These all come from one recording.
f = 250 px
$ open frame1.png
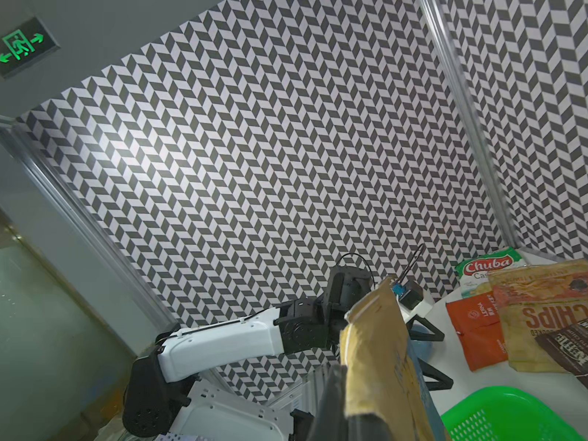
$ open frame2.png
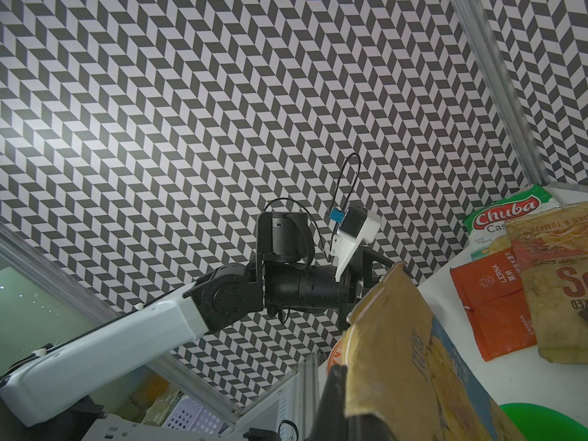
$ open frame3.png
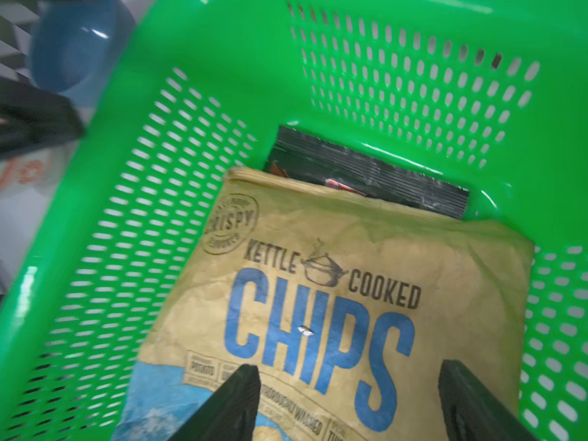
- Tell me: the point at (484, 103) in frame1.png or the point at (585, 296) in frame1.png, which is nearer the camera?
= point at (585, 296) in frame1.png
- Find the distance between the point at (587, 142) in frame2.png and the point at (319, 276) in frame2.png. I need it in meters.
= 0.567
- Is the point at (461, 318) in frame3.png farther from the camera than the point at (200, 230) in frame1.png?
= No.
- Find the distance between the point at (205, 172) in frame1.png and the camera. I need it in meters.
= 0.678
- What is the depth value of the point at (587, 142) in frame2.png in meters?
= 0.389
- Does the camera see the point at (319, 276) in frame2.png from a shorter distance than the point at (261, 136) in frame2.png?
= Yes.
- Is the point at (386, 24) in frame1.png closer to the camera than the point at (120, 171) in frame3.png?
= No.
